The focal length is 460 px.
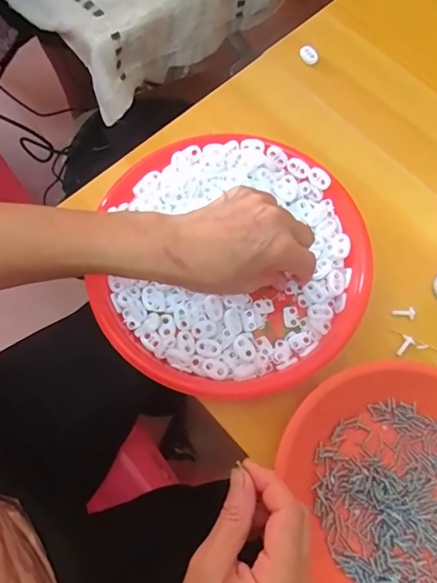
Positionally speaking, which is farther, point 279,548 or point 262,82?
point 262,82

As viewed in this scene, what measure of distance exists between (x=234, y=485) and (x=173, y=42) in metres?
0.50

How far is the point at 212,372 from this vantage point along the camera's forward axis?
1.239 ft

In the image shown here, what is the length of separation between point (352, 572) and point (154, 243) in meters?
0.28

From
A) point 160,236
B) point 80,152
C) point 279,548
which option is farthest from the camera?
point 80,152

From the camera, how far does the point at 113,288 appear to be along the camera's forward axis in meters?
0.40

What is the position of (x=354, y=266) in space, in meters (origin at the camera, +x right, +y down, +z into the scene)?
(0.120, -0.022, 0.405)

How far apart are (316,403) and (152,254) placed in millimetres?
173

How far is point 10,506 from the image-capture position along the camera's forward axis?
0.37m

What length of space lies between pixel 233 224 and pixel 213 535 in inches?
8.00

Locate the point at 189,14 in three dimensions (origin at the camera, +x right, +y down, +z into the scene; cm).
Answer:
(-3.4, -32.2, 53.3)

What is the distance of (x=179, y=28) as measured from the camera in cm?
54.0

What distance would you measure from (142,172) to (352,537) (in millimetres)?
349

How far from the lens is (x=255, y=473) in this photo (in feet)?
0.97

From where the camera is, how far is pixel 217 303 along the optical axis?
15.50 inches

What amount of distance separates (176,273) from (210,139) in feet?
0.54

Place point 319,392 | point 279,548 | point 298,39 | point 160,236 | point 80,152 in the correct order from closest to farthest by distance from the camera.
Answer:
point 279,548 < point 160,236 < point 319,392 < point 298,39 < point 80,152

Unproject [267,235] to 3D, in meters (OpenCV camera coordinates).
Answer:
(0.035, -0.039, 0.322)

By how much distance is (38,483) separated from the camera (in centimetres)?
57.2

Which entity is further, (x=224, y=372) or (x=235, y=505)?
(x=224, y=372)

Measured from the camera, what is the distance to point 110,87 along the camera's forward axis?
1.714ft

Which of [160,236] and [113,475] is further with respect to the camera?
[113,475]

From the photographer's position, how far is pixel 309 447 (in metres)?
0.36
